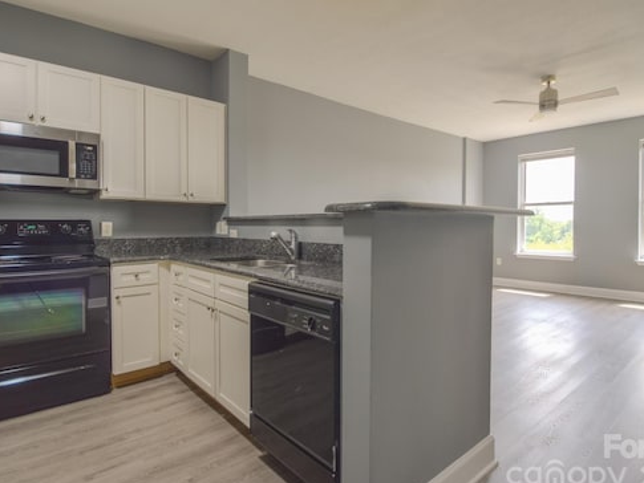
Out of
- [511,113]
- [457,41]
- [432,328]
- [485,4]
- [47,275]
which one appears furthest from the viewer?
[511,113]

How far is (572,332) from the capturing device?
4.00 metres

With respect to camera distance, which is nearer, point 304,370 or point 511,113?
point 304,370

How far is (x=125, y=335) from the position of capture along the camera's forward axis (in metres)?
2.65

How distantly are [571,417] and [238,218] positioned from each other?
104 inches

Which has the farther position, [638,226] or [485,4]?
[638,226]

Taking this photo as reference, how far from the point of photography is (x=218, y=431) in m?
2.12

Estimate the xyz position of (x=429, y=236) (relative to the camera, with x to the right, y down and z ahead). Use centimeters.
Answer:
(42, -2, 149)

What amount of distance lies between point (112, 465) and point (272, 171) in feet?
10.4

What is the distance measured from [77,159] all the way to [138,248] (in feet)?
2.85

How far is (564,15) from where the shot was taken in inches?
112

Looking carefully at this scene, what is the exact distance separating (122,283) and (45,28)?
79.7 inches

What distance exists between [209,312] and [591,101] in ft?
17.3

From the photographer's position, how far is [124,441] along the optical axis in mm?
2019

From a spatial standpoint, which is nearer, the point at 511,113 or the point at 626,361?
the point at 626,361

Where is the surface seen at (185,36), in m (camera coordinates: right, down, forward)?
(-1.17, -1.75, 3.13)

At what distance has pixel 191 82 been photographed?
3492mm

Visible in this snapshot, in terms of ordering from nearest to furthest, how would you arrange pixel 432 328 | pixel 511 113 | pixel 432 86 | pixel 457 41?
pixel 432 328
pixel 457 41
pixel 432 86
pixel 511 113

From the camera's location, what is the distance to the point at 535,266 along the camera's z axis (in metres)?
6.64

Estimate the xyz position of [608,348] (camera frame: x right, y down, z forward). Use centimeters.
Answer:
(259, 96, 348)

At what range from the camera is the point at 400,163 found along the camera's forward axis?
5.87 m

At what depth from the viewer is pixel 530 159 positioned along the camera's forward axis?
6.75 metres

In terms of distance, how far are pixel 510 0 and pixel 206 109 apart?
2.50m
